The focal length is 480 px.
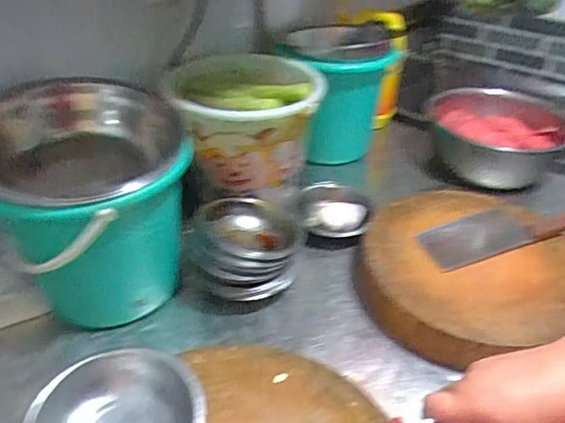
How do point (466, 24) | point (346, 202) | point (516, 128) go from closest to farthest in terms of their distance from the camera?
point (346, 202) < point (516, 128) < point (466, 24)

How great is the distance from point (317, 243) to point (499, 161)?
0.470 metres

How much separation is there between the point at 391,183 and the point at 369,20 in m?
0.406

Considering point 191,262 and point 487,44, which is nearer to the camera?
point 191,262

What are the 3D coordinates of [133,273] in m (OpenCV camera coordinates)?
(-0.213, 0.089, 0.692)

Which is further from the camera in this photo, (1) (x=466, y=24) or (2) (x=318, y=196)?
(1) (x=466, y=24)

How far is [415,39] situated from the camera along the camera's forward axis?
138.3 centimetres

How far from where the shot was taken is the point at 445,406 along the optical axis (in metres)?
0.368

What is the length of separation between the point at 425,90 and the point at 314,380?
1310 mm

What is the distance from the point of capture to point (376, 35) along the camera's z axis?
120.4 cm

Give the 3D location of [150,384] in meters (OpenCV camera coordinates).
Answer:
(-0.141, 0.185, 0.517)

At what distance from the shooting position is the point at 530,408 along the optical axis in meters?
0.336

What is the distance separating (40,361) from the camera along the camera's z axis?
686 millimetres

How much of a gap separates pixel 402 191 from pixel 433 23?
667 mm

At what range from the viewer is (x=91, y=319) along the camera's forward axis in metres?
0.708

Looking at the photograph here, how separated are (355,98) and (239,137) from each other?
13.74 inches

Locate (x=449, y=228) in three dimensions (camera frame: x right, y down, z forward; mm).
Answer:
(287, 29, 809)

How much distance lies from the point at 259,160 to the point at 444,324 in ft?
1.321

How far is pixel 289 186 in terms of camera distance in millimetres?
908

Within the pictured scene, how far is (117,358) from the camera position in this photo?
1.695ft

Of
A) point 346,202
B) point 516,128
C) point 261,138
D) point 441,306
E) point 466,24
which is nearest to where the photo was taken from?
point 441,306

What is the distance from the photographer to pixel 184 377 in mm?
516
